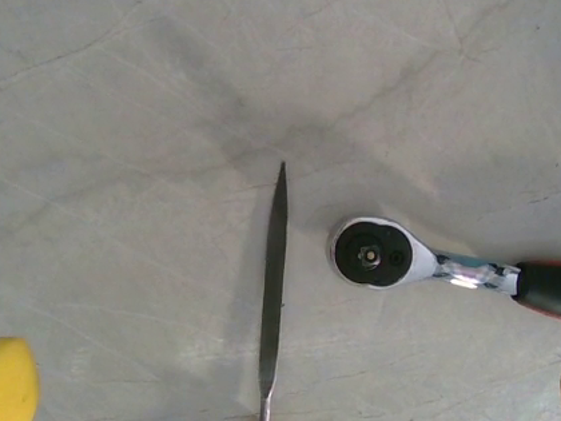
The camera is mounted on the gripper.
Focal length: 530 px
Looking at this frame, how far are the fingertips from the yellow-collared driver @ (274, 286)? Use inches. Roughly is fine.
4 in.

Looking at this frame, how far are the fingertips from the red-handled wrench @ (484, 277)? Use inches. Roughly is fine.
6 in.

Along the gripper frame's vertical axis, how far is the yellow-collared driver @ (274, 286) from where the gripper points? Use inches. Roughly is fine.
Down by 2 in.

